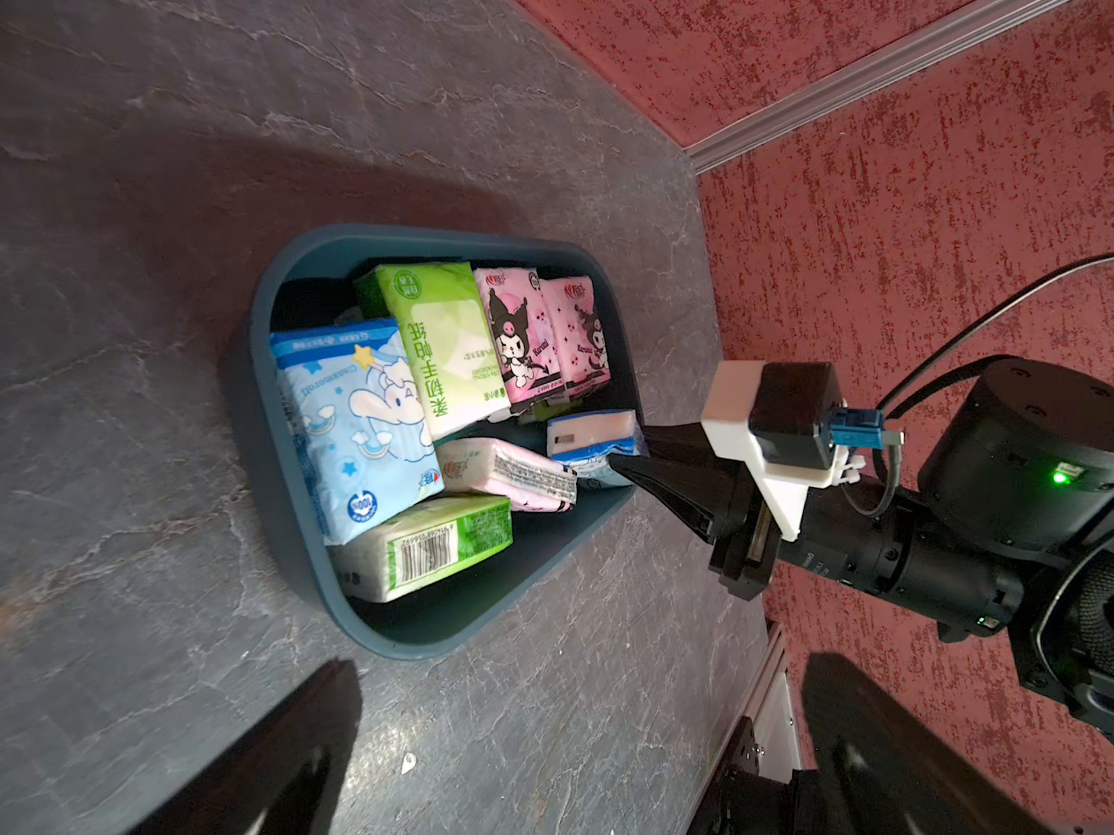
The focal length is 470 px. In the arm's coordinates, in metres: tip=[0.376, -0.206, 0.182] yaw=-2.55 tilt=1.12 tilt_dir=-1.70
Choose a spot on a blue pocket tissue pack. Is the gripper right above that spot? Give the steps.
Blue pocket tissue pack: pixel (592, 440)
Going straight down, the gripper lands at: (246, 618)
Gap right in the picture ≈ 0.134 m
Gap up in the picture ≈ 0.082 m
Picture right, in the arm's axes = (cos(yaw), sin(yaw)) = (cos(-2.55), sin(-2.55)) = (-0.830, -0.558)
Picture up, in the arm's axes = (-sin(yaw), cos(yaw)) = (0.558, -0.830)
Move = gap right * picture right + gap up * picture up = 0.134 * (-0.830, -0.558) + 0.082 * (0.558, -0.830) = (-0.065, -0.143) m
Goal = tip + move = (0.376, -0.206) + (-0.065, -0.143) = (0.311, -0.349) m
Distance to move = sqrt((-0.065)^2 + (-0.143)^2) = 0.157 m
Lined up (within 0.02 m)? 0.157 >= 0.02, so no
